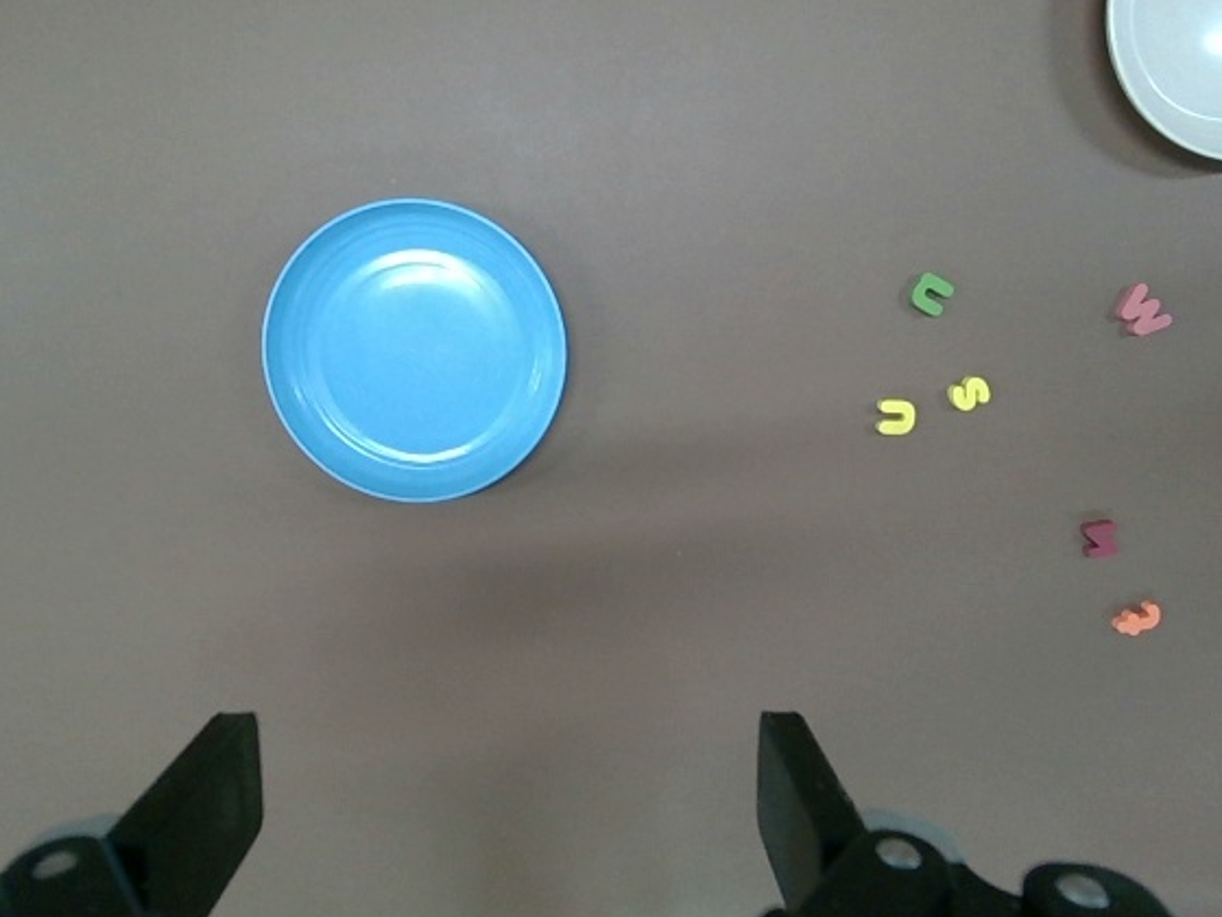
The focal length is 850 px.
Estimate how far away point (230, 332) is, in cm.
57.1
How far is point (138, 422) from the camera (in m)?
0.581
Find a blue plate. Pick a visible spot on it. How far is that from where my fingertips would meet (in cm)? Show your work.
Where the fingertips would meet: at (512, 731), depth ≈ 16.4 cm
Blue plate: at (415, 352), depth ≈ 56.6 cm
Ahead = object depth - fingertip depth = 56.6 - 16.4 = 40.2 cm
Right of the fingertips ≈ -9.0 cm
Down from the fingertips ≈ -10.1 cm
Straight-line distance = √(ahead² + right² + down²) = √(40.2² + (-9.0)² + (-10.1)²) = 42.4 cm
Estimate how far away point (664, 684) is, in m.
0.613
